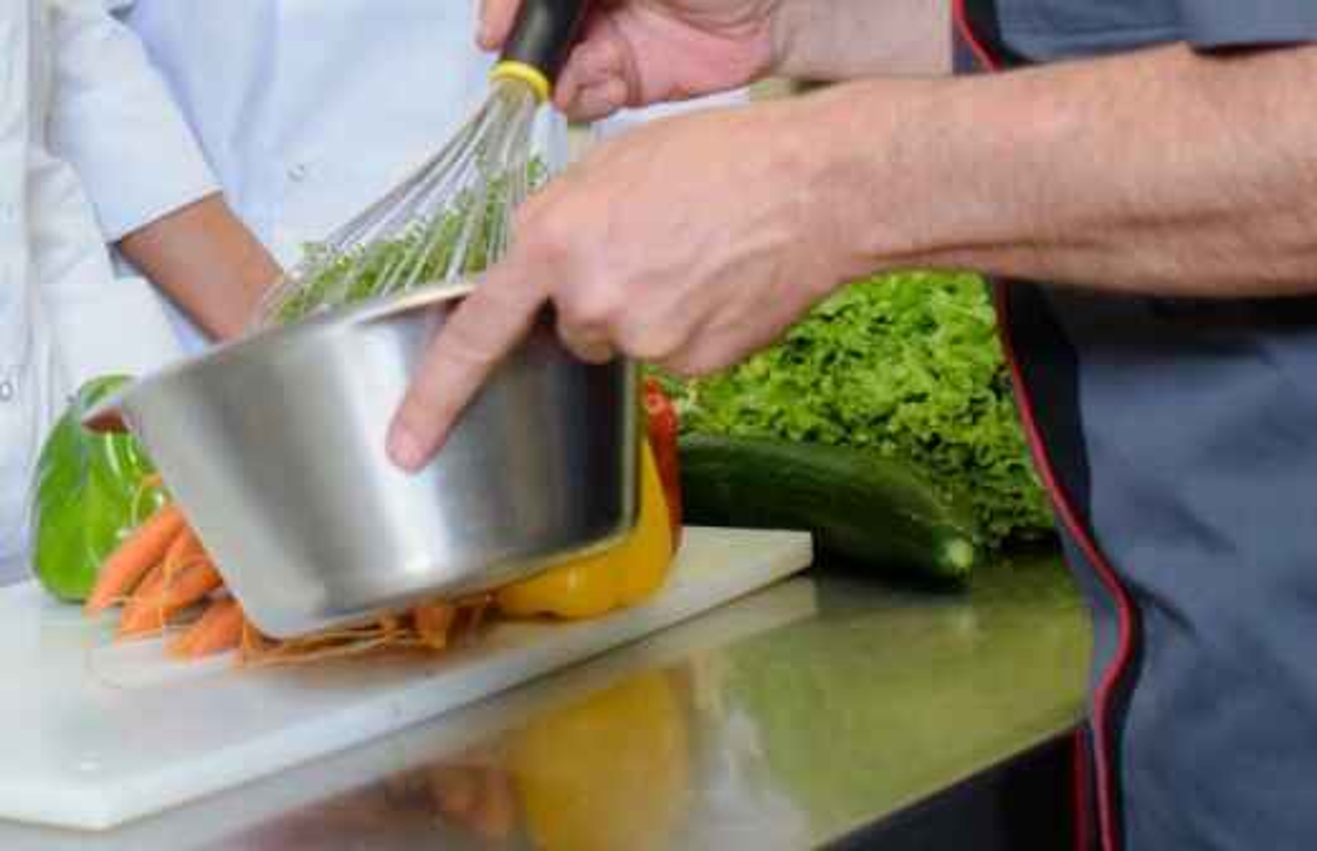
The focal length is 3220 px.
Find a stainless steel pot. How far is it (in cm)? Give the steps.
Pixel: (340, 482)
Endpoints: (92, 426), (634, 467)
Span in pixels = √((634 - 92)² + (467 - 426)²) = 544 px
Physical span ≈ 21.5 cm
Distance = focal length · physical span / span in pixels = 3220 · 21.5 / 544 = 127.3 cm
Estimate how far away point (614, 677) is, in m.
1.47
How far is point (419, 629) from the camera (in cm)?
148.6
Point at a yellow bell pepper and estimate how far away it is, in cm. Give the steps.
Pixel: (604, 568)
Endpoints: (512, 616), (667, 517)
Span in pixels = √((667 - 512)² + (616 - 517)²) = 184 px
Physical span ≈ 8.8 cm
Distance = focal length · physical span / span in pixels = 3220 · 8.8 / 184 = 154.0 cm
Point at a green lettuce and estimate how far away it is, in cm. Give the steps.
Pixel: (892, 393)
Endpoints: (669, 383), (1019, 429)
Span in pixels = √((1019 - 669)² + (429 - 383)²) = 353 px
Physical span ≈ 18.2 cm
Distance = focal length · physical span / span in pixels = 3220 · 18.2 / 353 = 166.0 cm
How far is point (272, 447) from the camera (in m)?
1.26
